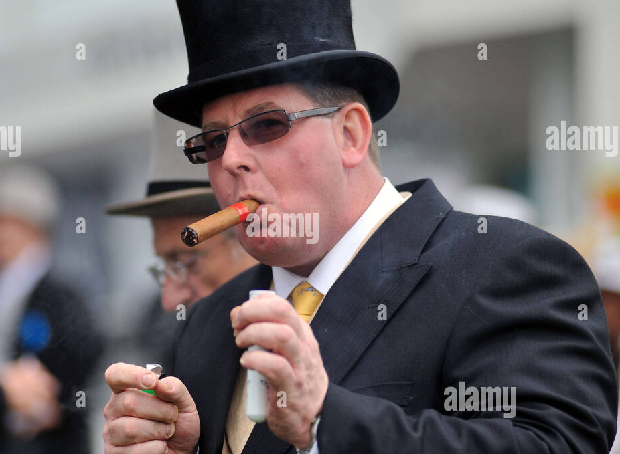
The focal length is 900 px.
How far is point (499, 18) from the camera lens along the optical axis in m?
4.91

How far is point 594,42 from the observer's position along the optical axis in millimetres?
4425

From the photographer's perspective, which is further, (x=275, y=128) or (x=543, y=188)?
(x=543, y=188)

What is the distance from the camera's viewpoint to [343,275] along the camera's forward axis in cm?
212

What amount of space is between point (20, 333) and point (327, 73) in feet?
5.85

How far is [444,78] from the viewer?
13.3 ft

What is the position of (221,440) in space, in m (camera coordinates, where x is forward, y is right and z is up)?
(2.16, -0.21, -0.52)

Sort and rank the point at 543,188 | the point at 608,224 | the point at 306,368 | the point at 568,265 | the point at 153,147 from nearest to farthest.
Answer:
the point at 306,368
the point at 568,265
the point at 153,147
the point at 543,188
the point at 608,224

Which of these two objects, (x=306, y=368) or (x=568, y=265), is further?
(x=568, y=265)

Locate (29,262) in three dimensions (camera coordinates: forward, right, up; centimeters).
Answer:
(386, -122, -15)

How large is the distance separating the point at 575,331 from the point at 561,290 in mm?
103

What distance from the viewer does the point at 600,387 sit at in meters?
1.91

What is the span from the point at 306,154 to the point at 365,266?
1.02 feet

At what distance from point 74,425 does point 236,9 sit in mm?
2028

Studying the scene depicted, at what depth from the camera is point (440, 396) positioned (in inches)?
77.7

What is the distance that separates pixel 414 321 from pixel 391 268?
0.15 m

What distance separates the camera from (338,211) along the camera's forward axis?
2.22 metres

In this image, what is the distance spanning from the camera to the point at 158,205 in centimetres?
311

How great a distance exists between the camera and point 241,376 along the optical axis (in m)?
2.25

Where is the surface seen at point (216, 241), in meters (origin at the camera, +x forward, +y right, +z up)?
(3.14, -0.33, -0.05)

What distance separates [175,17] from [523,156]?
5.65 feet

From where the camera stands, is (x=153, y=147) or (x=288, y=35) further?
(x=153, y=147)

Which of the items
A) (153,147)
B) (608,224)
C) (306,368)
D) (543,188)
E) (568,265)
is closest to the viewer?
(306,368)
